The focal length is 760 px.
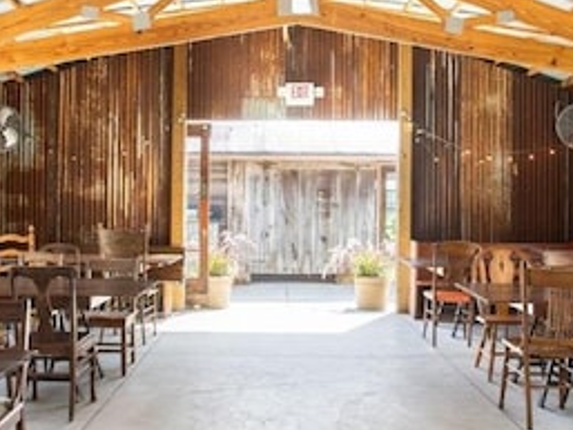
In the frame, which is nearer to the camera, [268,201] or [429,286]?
[429,286]

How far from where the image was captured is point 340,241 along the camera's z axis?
13.2 m

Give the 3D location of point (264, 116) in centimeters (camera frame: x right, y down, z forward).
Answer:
(-30, -130, 1008)

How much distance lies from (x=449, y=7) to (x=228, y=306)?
4740mm

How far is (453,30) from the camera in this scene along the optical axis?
26.9ft

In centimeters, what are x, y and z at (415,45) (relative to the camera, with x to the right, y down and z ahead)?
(162, -212, 954)

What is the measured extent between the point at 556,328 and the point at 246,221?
8.60 metres

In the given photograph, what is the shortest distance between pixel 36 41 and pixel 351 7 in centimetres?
352

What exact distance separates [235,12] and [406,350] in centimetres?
428

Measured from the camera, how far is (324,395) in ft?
18.1

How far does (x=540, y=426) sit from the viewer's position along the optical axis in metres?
4.76

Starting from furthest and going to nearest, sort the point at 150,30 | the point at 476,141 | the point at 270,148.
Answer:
the point at 270,148, the point at 476,141, the point at 150,30

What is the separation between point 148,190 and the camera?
1018cm

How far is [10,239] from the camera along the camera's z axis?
29.7 feet

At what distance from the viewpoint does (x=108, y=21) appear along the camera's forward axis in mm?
8815

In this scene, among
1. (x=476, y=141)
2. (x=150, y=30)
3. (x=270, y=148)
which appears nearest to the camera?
(x=150, y=30)

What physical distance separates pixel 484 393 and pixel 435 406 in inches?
22.2

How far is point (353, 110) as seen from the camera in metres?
10.1

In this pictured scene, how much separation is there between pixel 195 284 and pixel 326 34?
3.78 m

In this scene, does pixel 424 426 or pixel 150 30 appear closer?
pixel 424 426

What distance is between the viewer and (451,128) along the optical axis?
1009 centimetres

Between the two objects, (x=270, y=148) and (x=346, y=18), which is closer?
(x=346, y=18)

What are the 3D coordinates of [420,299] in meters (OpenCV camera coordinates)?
(1.69, 1.07, 9.69)
